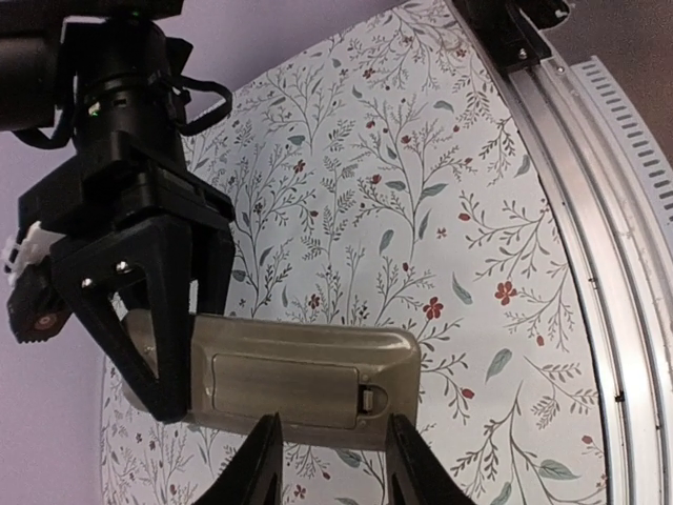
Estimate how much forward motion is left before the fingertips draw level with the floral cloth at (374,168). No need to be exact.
approx. 32 cm
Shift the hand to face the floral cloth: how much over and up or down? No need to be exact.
right by 4 cm and up by 0 cm
